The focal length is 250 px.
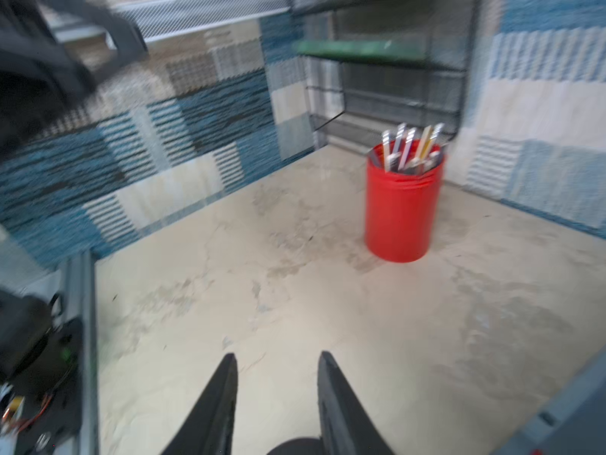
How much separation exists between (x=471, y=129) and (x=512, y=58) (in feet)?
0.381

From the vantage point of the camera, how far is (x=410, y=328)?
0.357 meters

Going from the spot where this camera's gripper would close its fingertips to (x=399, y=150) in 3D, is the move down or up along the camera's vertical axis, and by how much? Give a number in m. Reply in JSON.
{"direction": "up", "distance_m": 0.164}

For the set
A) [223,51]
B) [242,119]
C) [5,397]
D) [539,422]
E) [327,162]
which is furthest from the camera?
[327,162]

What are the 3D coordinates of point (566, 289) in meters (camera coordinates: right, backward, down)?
(0.349, -0.378, 0.076)

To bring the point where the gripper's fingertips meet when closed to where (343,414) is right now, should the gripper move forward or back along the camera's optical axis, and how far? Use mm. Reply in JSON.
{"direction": "back", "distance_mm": 27}

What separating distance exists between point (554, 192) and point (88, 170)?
90.3cm

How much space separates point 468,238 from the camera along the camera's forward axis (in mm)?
464

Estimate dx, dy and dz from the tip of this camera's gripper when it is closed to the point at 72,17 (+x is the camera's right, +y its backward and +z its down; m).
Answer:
(-0.104, -0.018, -0.146)

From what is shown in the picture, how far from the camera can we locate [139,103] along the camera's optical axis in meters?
0.532

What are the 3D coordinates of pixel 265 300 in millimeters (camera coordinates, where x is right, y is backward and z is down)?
(-64, -414, 111)

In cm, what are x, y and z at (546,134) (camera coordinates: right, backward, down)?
(39.1, -45.4, -14.1)

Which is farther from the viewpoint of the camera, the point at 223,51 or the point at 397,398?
the point at 223,51

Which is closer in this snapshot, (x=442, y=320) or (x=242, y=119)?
(x=442, y=320)

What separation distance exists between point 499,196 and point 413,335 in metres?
0.362

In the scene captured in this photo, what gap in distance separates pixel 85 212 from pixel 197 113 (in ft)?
1.127

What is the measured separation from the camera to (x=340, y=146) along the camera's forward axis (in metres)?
0.816

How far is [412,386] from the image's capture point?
12.05 inches

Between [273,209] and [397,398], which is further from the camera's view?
[273,209]

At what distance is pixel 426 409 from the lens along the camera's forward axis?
28.9 centimetres

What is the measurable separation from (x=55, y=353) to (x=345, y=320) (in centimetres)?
41.0

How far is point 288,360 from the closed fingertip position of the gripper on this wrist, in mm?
270

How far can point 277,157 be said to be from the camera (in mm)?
808

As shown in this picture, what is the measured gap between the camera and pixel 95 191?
1.783 feet

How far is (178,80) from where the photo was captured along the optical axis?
561 mm

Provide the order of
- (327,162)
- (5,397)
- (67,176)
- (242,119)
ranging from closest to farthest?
1. (5,397)
2. (67,176)
3. (242,119)
4. (327,162)

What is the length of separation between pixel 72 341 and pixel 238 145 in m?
0.544
